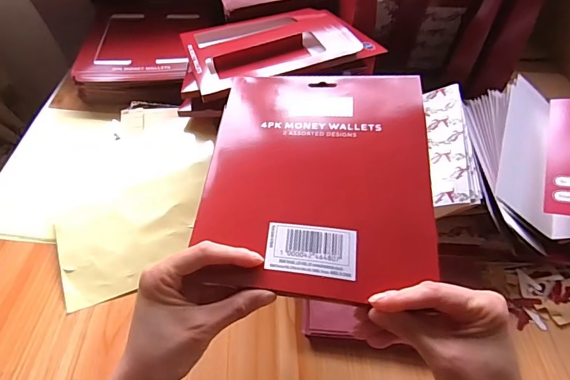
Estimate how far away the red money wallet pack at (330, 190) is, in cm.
38.0
